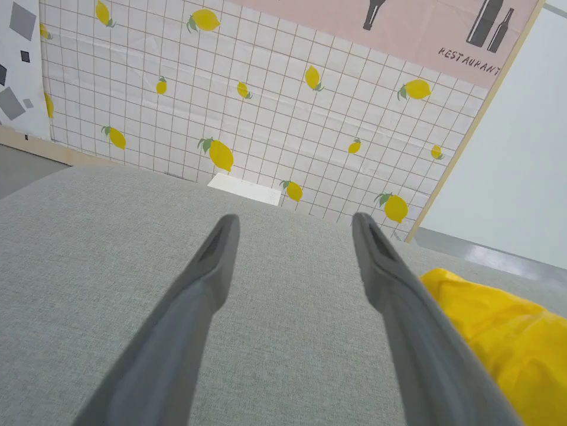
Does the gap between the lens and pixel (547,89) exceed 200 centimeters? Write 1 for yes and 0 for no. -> 0
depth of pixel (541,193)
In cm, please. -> Approximately 105.2 centimeters.
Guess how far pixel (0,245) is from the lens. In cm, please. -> 24.2 centimeters, roughly.
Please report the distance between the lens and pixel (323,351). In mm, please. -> The camera is 229 millimeters from pixel (323,351).
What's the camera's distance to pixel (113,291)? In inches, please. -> Pixel (113,291) sits about 9.0 inches away.
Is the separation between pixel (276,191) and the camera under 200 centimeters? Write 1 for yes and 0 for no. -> 1
